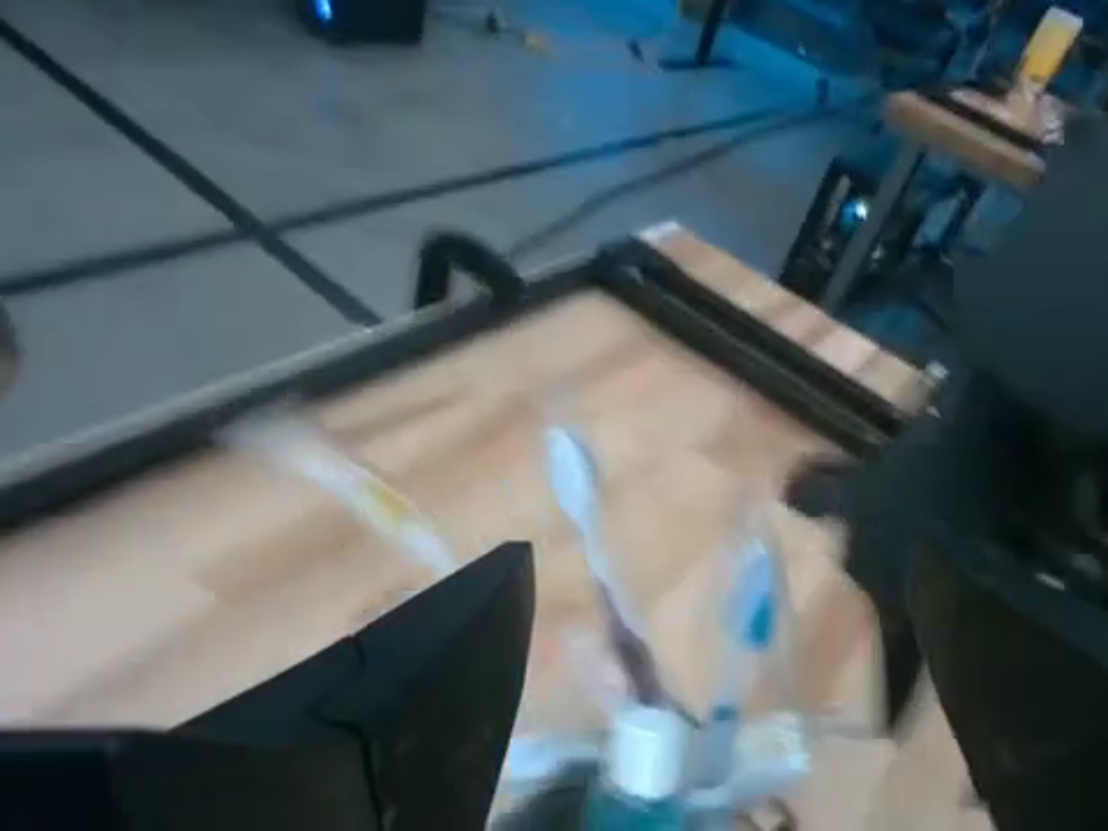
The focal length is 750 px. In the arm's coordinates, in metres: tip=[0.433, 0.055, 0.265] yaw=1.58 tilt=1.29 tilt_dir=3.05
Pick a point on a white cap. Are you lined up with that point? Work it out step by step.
White cap: pixel (645, 751)
Spot straight below the gripper: below the picture
Offset right in the picture ≈ 0.029 m
Offset up in the picture ≈ 0.044 m
Picture right, in the arm's axes = (cos(yaw), sin(yaw)) = (cos(1.58), sin(1.58)) = (-0.009, 1.000)
Picture up, in the arm's axes = (-sin(yaw), cos(yaw)) = (-1.000, -0.009)
Move = offset right × picture right + offset up × picture up = 0.029 × (-0.009, 1.000) + 0.044 × (-1.000, -0.009) = (-0.044, 0.029) m
Target = tip + move = (0.433, 0.055) + (-0.044, 0.029) = (0.389, 0.084) m
Distance to move = √((-0.044)² + 0.029²) = 0.053 m
Lined up (within 0.02 m)? 0.053 ≥ 0.02, so no
